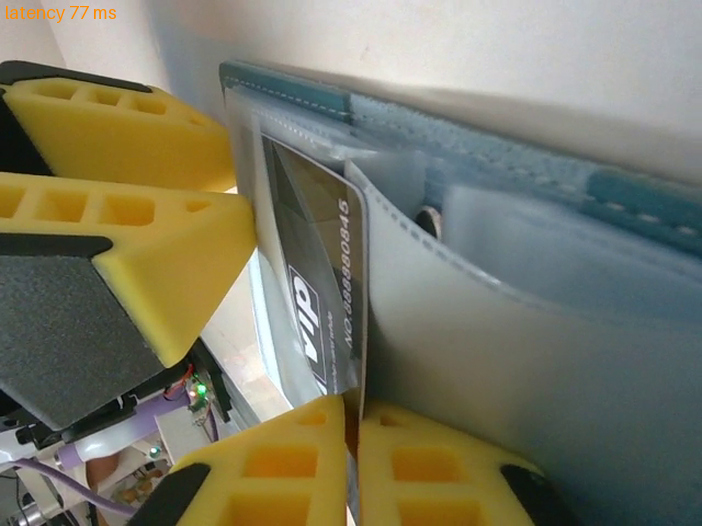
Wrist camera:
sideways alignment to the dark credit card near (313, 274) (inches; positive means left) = 0.3
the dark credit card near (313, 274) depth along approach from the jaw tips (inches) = 0.4
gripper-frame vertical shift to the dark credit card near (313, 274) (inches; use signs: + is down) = -1.2
